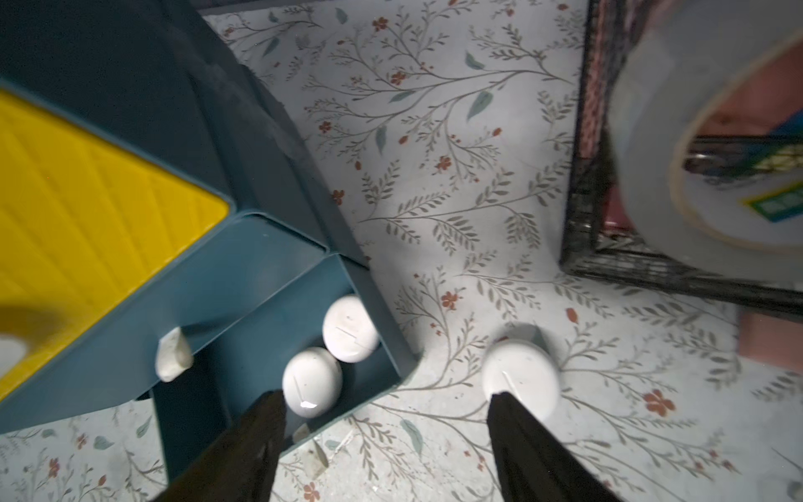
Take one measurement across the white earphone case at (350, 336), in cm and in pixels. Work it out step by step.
Actual size ≈ 4.7 cm
Edge pixels: (333, 303), (362, 360)
Size in the image = sqrt((362 - 333)^2 + (360 - 303)^2) = 64 px
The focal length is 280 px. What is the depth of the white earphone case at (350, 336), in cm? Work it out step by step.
Distance from the camera = focal length * actual size / size in the image = 280 * 4.7 / 64 = 20.6 cm
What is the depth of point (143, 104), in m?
0.089
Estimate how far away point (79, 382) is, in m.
0.148
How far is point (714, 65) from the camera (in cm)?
8.5
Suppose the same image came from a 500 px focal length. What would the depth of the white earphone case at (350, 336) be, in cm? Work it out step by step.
Distance from the camera = focal length * actual size / size in the image = 500 * 4.7 / 64 = 36.7 cm
